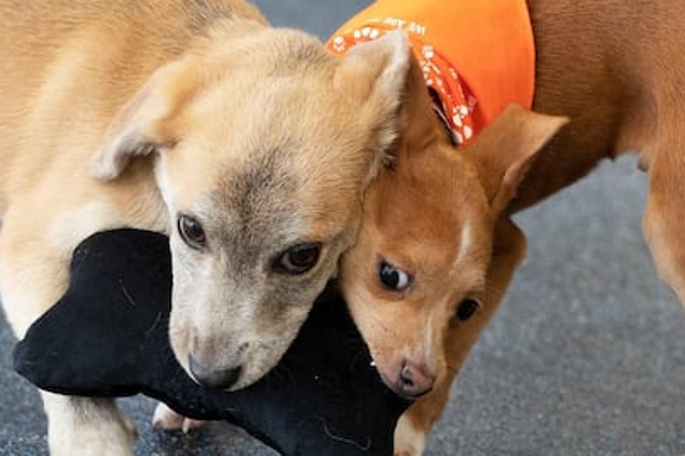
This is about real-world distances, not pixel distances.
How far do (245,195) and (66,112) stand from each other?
1.42ft

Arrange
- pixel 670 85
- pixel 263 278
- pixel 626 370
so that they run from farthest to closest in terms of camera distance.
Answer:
pixel 626 370 → pixel 670 85 → pixel 263 278

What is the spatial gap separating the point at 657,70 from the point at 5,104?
3.47ft

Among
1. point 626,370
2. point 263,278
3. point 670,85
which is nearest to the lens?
point 263,278

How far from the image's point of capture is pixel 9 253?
2374mm

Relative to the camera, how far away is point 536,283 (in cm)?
343

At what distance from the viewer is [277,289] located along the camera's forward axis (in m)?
2.16

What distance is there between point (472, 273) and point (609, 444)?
769 millimetres

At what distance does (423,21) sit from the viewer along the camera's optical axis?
2.59 meters

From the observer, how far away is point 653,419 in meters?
2.99

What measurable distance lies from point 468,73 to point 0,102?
2.44 feet

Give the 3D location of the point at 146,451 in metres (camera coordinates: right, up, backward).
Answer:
(-0.33, -0.38, -2.69)

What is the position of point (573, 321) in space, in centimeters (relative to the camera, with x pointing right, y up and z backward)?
(48, -19, -330)

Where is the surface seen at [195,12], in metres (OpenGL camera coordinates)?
(-0.23, 0.33, -2.43)

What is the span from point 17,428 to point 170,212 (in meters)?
0.65

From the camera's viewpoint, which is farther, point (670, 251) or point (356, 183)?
point (670, 251)

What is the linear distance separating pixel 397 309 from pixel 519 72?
55 centimetres

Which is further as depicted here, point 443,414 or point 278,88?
point 443,414

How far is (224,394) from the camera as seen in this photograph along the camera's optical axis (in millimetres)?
2240

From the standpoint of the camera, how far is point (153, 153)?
2.24 meters

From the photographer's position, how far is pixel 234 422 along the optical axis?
2.30m

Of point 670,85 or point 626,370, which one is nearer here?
point 670,85

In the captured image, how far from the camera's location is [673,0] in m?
2.64
